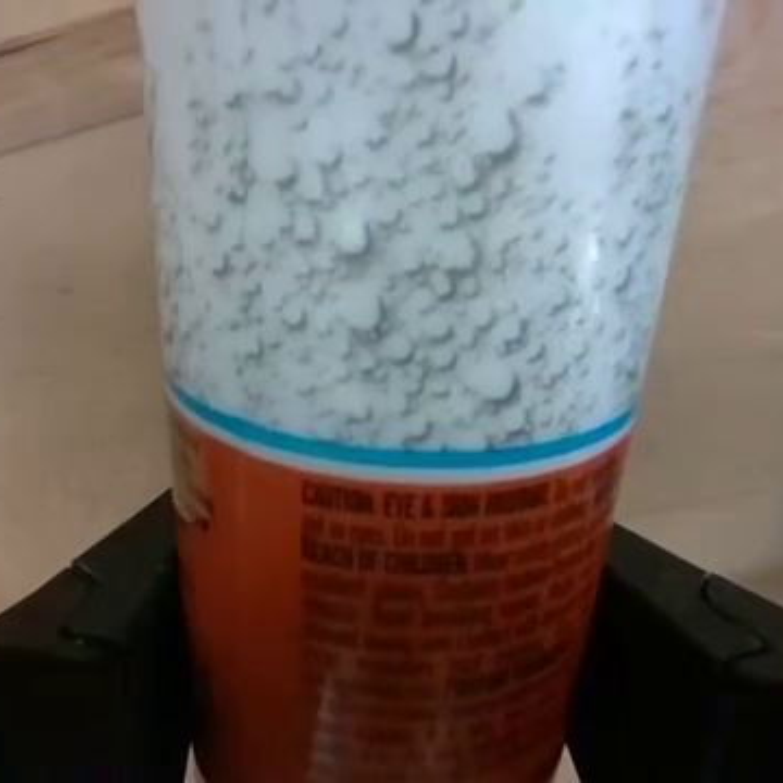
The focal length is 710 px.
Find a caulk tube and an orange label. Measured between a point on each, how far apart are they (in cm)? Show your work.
Caulk tube: at (420, 151), depth ≈ 5.0 cm
Orange label: at (388, 594), depth ≈ 6.1 cm
Difference across the image ≈ 3.4 cm
Depth difference = 6.1 - 5.0 = 1.1 cm
Distance = sqrt(difference across the image^2 + depth difference^2) = sqrt(3.4^2 + 1.1^2) = 3.6 cm
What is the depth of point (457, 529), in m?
0.059
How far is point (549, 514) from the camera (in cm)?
6.1
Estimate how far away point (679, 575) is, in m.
0.075
